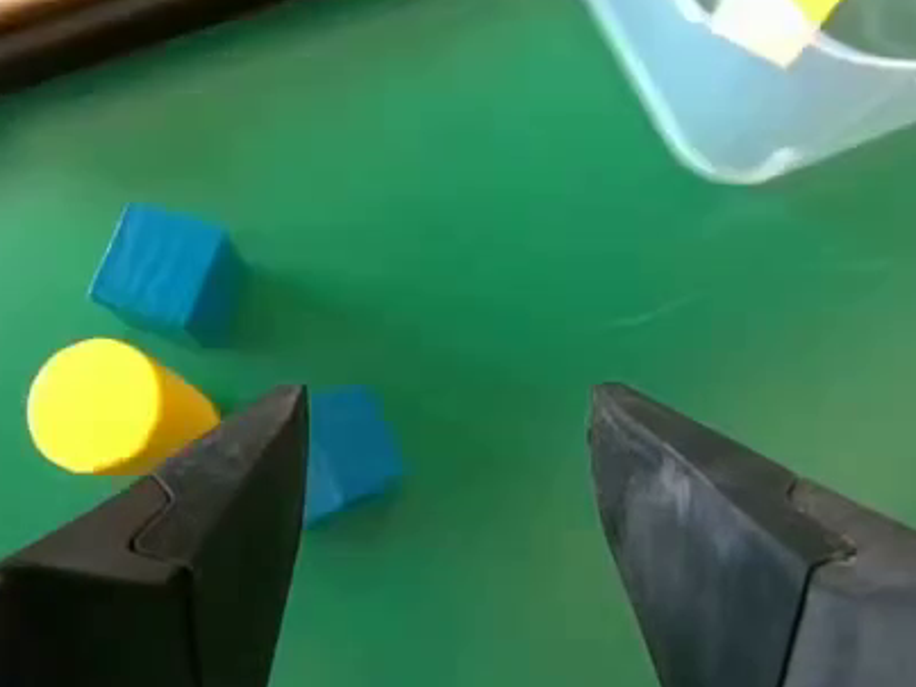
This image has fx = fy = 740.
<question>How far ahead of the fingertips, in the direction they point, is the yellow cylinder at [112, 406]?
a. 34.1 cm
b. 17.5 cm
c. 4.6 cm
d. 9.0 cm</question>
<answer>c</answer>
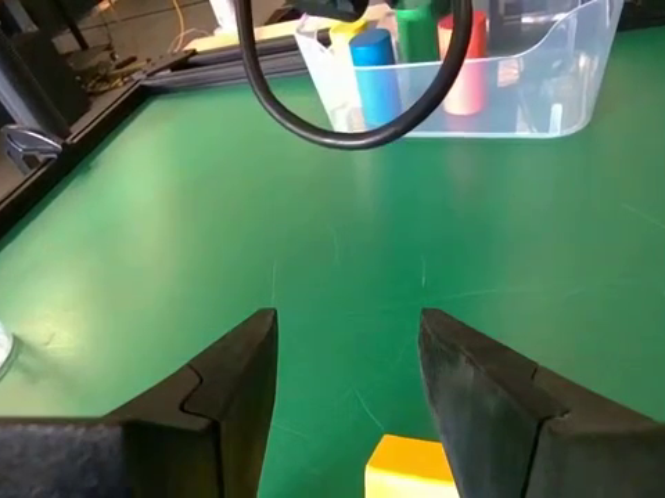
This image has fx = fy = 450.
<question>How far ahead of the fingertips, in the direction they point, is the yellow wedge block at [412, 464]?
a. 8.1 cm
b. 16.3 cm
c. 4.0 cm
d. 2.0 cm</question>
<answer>d</answer>
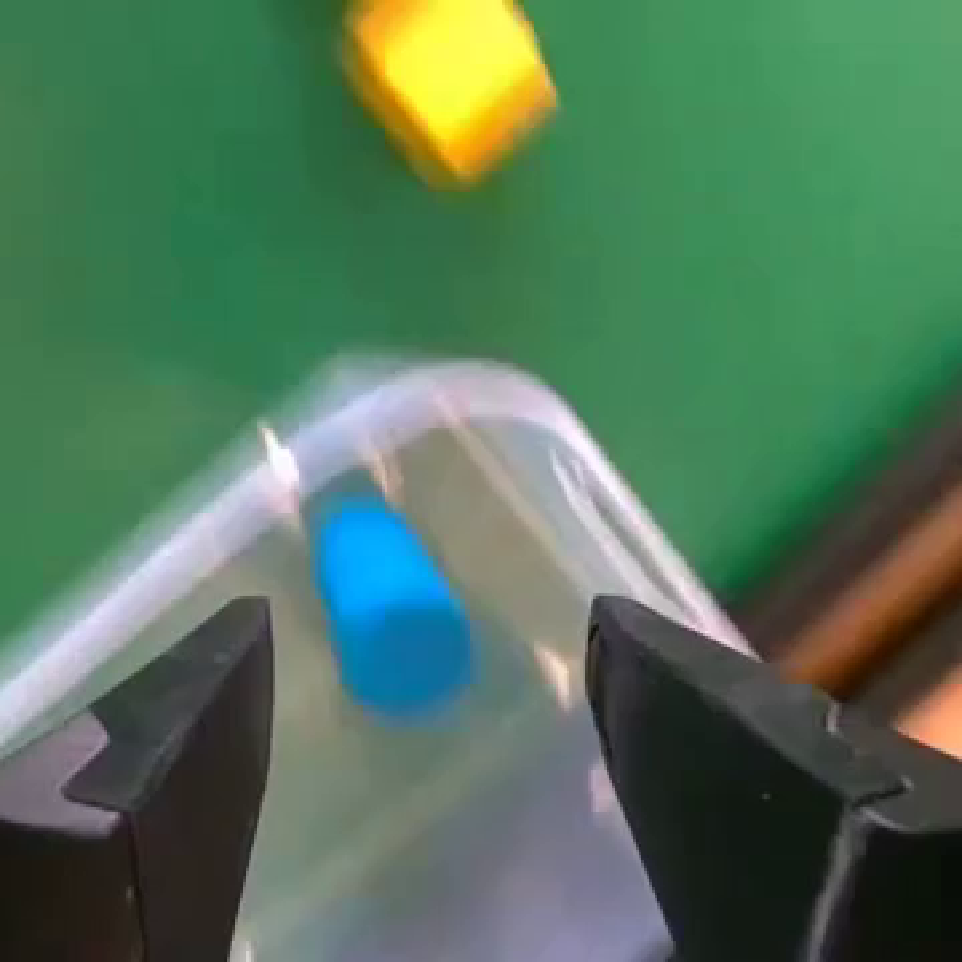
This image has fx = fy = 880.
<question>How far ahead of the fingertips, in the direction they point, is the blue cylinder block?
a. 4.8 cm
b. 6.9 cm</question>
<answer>b</answer>
